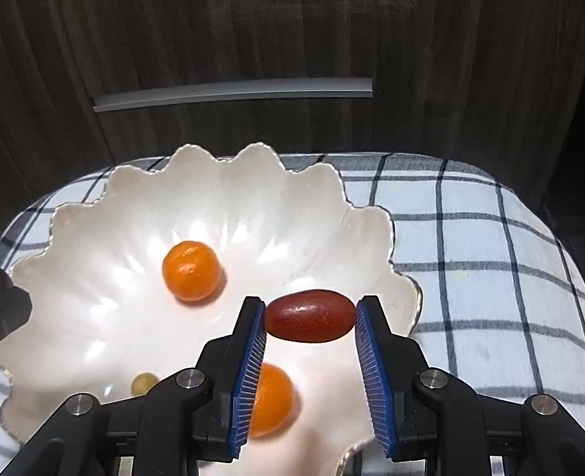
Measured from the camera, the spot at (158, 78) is 0.653 m away.
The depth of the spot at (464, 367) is 0.228 m.
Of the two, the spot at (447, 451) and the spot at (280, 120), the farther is the spot at (280, 120).
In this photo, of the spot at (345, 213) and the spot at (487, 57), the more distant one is the spot at (487, 57).
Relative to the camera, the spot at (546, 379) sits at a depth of 0.204 m.
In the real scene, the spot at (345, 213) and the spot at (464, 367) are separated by 0.138 m, point to point.
